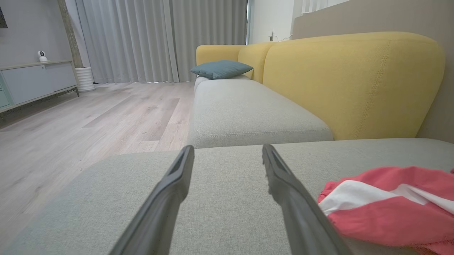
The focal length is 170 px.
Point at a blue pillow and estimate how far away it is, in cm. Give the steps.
Pixel: (224, 69)
Endpoints: (190, 70), (253, 68)
Size in the image = √((253 - 190)² + (70 - 68)²) = 63 px
Real size ≈ 65.9 cm
Depth = focal length × real size / size in the image = 170 × 65.9 / 63 = 177.8 cm
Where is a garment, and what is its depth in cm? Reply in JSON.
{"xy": [387, 206], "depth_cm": 18.9}
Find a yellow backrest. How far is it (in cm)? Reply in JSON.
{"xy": [363, 78], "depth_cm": 57.6}
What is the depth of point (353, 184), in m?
0.209
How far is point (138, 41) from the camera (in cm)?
320.2
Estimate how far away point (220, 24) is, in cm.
327.5
